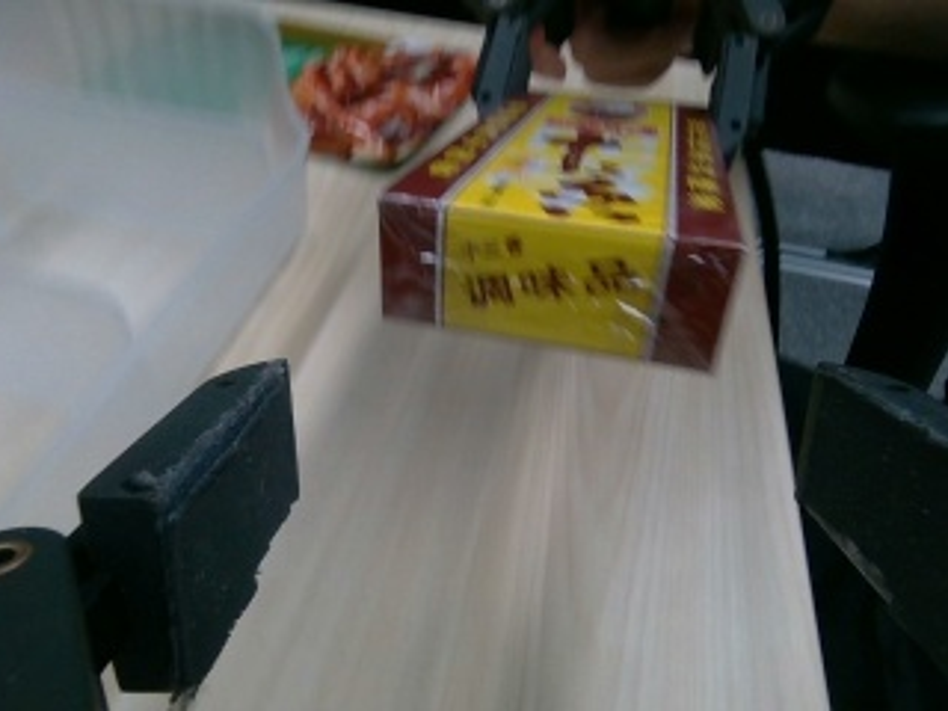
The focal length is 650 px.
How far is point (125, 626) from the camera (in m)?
0.065
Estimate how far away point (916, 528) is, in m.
0.074
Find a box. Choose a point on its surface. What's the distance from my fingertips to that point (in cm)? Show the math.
Where the fingertips would meet: pixel (546, 398), depth ≈ 11.4 cm
Box: pixel (558, 229), depth ≈ 12.4 cm
Forward = object depth - fingertip depth = 12.4 - 11.4 = 1.0 cm
Right of the fingertips ≈ 0.3 cm
Down from the fingertips ≈ -3.2 cm
Total distance = √(forward² + right² + down²) = √(1.0² + 0.3² + (-3.2)²) = 3.4 cm
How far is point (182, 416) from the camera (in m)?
0.076
